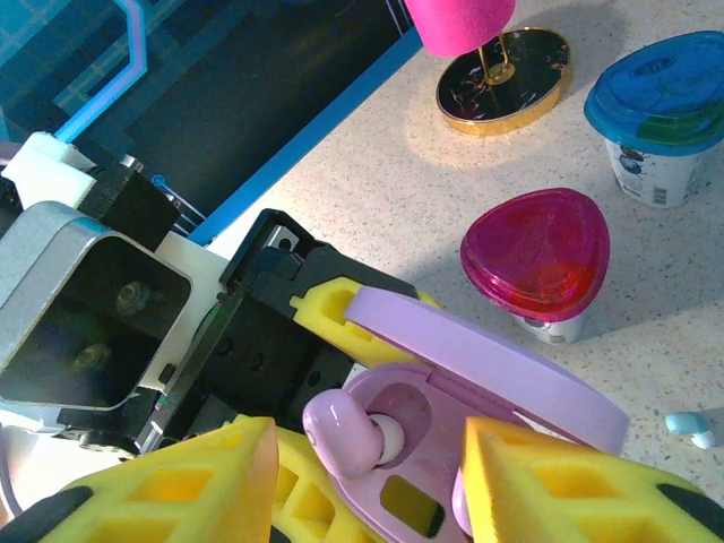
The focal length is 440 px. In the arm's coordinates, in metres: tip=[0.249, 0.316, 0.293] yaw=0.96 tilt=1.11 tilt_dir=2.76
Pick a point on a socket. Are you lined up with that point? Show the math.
Socket: at (406, 404)
Going straight down, the gripper lands at: (375, 443)
Gap right in the image: about 0.006 m
Gap up in the image: about 0.009 m
Image right, in the arm's axes = (cos(yaw), sin(yaw)) = (cos(0.96), sin(0.96)) = (0.574, 0.819)
Image up, in the arm's axes = (-sin(yaw), cos(yaw)) = (-0.819, 0.574)
Move = gap right * image right + gap up * image up = 0.006 * (0.574, 0.819) + 0.009 * (-0.819, 0.574) = (-0.004, 0.010) m
New position = tip + move = (0.249, 0.316) + (-0.004, 0.010) = (0.245, 0.326) m
Length of the move = sqrt((-0.004)^2 + 0.010^2) = 0.011 m
Lined up (within 0.02 m)? 0.011 < 0.02, so yes
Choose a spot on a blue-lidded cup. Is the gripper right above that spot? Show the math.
Blue-lidded cup: at (662, 96)
Going straight down, the gripper lands at: (375, 443)
Gap right in the image: about 0.152 m
Gap up in the image: about 0.253 m
Image right, in the arm's axes = (cos(yaw), sin(yaw)) = (cos(0.96), sin(0.96)) = (0.574, 0.819)
Image up, in the arm's axes = (-sin(yaw), cos(yaw)) = (-0.819, 0.574)
Move = gap right * image right + gap up * image up = 0.152 * (0.574, 0.819) + 0.253 * (-0.819, 0.574) = (-0.120, 0.270) m
New position = tip + move = (0.249, 0.316) + (-0.120, 0.270) = (0.129, 0.586) m
Length of the move = sqrt((-0.120)^2 + 0.270^2) = 0.295 m
Lined up (within 0.02 m)? 0.295 >= 0.02, so no
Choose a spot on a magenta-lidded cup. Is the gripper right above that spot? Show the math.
Magenta-lidded cup: at (535, 255)
Going straight down, the gripper lands at: (375, 443)
Gap right in the image: about 0.042 m
Gap up in the image: about 0.151 m
Image right, in the arm's axes = (cos(yaw), sin(yaw)) = (cos(0.96), sin(0.96)) = (0.574, 0.819)
Image up, in the arm's axes = (-sin(yaw), cos(yaw)) = (-0.819, 0.574)
Move = gap right * image right + gap up * image up = 0.042 * (0.574, 0.819) + 0.151 * (-0.819, 0.574) = (-0.100, 0.121) m
New position = tip + move = (0.249, 0.316) + (-0.100, 0.121) = (0.149, 0.437) m
Length of the move = sqrt((-0.100)^2 + 0.121^2) = 0.157 m
Lined up (within 0.02 m)? 0.157 >= 0.02, so no
